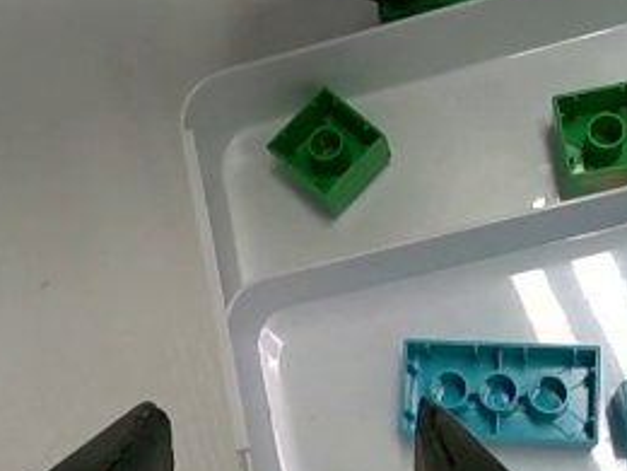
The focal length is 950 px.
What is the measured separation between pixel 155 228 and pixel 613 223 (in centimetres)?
17.5

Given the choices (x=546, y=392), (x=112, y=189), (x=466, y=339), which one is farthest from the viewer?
(x=112, y=189)

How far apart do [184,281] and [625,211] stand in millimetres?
166

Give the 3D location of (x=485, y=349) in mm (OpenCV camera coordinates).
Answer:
(58, 38, 314)

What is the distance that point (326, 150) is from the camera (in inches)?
14.11

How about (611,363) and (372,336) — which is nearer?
(611,363)

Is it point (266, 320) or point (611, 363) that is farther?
point (266, 320)

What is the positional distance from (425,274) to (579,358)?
65 millimetres

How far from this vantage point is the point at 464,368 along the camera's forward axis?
0.32 metres

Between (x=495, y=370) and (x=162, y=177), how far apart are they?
157 mm

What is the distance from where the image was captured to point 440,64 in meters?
0.36

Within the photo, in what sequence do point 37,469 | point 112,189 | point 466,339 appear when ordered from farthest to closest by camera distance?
1. point 112,189
2. point 37,469
3. point 466,339

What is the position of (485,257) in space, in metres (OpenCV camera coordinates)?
(0.062, 0.008, 0.340)

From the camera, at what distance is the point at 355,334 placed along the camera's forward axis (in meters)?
0.34

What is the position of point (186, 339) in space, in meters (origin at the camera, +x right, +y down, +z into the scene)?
(-0.048, 0.040, 0.361)

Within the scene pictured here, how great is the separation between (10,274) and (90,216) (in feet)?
0.13

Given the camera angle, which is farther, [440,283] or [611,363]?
[440,283]

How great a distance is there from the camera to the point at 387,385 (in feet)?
1.10

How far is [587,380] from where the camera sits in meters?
0.31

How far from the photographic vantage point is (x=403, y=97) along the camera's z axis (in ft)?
1.22

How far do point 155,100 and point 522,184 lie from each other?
0.15 meters

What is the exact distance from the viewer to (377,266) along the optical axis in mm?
334

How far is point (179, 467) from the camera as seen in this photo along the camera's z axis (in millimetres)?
346
